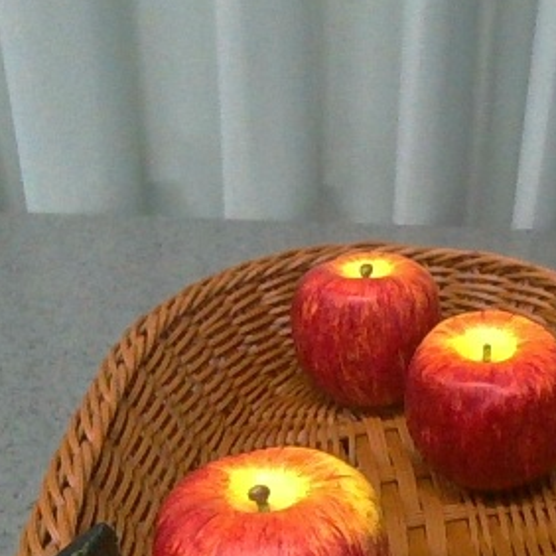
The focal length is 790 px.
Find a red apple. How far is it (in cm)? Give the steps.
Position in the image: (363, 306)
Endpoints: (326, 393), (390, 254)
Size in the image = √((390 - 326)² + (393 - 254)²) = 153 px
True size ≈ 7.3 cm
Distance = focal length × true size / size in the image = 790 × 7.3 / 153 = 37.7 cm
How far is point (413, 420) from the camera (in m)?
0.32
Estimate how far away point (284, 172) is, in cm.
65.5
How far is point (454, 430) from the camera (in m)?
0.30
